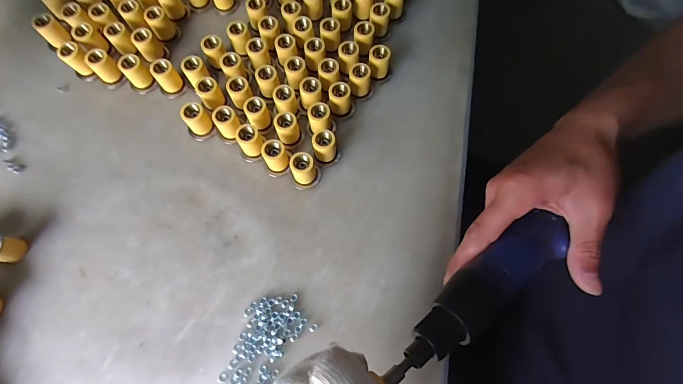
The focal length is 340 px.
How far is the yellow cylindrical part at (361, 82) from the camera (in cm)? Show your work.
Opposite edges: (359, 62), (359, 97)
True size ≈ 3.7 cm
Size in the image = 97 - 62 = 35 px
Depth = focal length × true size / size in the image = 340 × 3.7 / 35 = 35.9 cm
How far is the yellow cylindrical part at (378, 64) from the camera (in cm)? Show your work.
Opposite edges: (381, 44), (376, 79)
True size ≈ 3.8 cm
Size in the image = √((381 - 376)² + (79 - 44)²) = 35 px
Depth = focal length × true size / size in the image = 340 × 3.8 / 35 = 36.9 cm
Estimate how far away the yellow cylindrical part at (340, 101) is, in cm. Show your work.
Opposite edges: (340, 81), (340, 116)
True size ≈ 3.7 cm
Size in the image = 116 - 81 = 35 px
Depth = focal length × true size / size in the image = 340 × 3.7 / 35 = 35.9 cm
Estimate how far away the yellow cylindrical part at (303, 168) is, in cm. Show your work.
Opposite edges: (298, 152), (310, 188)
True size ≈ 3.7 cm
Size in the image = √((310 - 298)² + (188 - 152)²) = 38 px
Depth = focal length × true size / size in the image = 340 × 3.7 / 38 = 33.1 cm
